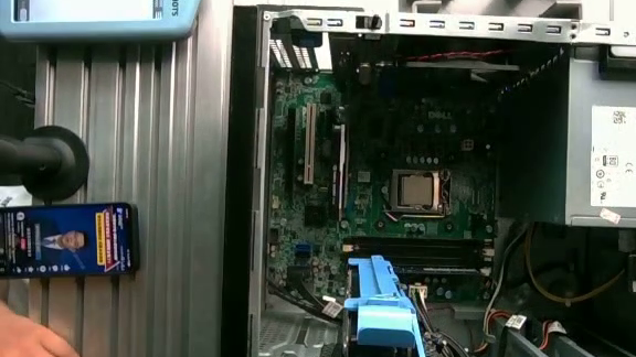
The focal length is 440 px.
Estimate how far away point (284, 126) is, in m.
0.47
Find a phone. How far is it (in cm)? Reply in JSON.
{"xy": [57, 240], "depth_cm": 47.2}
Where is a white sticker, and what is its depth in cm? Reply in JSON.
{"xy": [619, 139], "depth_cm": 33.6}
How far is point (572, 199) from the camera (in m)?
0.34
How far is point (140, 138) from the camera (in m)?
0.49
